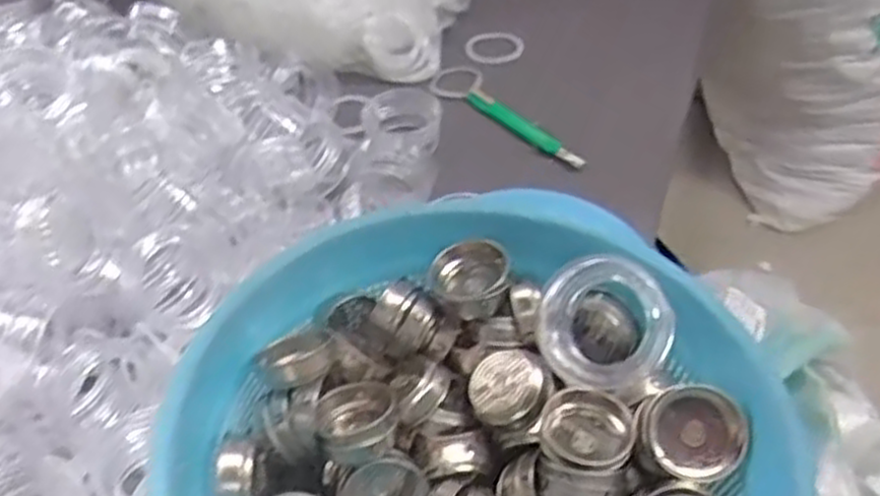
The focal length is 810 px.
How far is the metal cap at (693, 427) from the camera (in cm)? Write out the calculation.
Edge pixels: (637, 435), (749, 435)
True size parallel to the image plane ≈ 5.5 cm
Size in pixels = 749 − 637 = 112 px
Depth = focal length × true size / size in pixels = 810 × 5.5 / 112 = 39.8 cm
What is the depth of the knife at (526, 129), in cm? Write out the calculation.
Edge pixels: (468, 92), (582, 166)
True size parallel to the image plane ≈ 12.0 cm
Size in pixels = √((582 − 468)² + (166 − 92)²) = 136 px
Depth = focal length × true size / size in pixels = 810 × 12.0 / 136 = 71.5 cm
